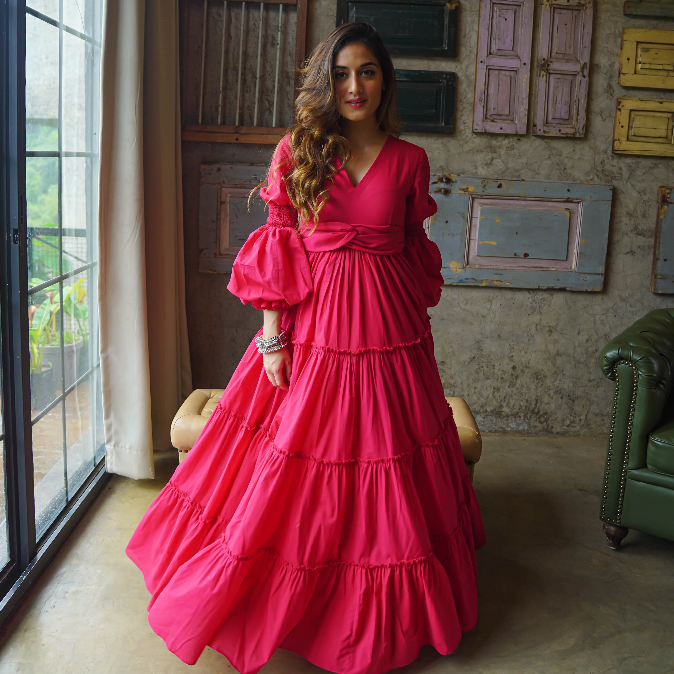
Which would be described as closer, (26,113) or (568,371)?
(26,113)

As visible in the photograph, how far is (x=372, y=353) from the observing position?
6.13 ft

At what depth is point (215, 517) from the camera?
1.96m

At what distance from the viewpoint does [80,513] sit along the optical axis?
262cm

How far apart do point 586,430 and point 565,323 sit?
647mm

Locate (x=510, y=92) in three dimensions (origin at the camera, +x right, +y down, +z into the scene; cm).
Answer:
(89, -126, 341)

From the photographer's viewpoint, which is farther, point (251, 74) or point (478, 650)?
point (251, 74)

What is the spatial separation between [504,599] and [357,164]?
1.50 m

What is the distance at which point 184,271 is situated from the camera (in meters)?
3.47

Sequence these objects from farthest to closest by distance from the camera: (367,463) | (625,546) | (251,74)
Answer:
(251,74), (625,546), (367,463)

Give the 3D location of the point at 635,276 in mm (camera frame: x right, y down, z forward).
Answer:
(1633, -330, 3625)

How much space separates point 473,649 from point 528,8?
2.98 metres

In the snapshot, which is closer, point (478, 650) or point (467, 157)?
point (478, 650)

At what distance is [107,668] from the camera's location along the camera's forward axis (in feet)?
5.98

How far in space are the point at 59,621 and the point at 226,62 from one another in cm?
263

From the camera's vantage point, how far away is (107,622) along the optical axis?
2.03 m

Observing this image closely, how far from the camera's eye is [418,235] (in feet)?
7.14

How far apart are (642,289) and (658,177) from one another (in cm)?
60

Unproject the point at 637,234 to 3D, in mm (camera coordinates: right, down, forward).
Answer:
(1623, -551, 3580)

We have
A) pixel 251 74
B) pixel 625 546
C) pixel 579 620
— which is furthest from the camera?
pixel 251 74

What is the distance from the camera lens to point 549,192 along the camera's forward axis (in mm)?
3494

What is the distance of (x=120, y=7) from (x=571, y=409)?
9.86 ft

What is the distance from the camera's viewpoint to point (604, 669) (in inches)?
75.6
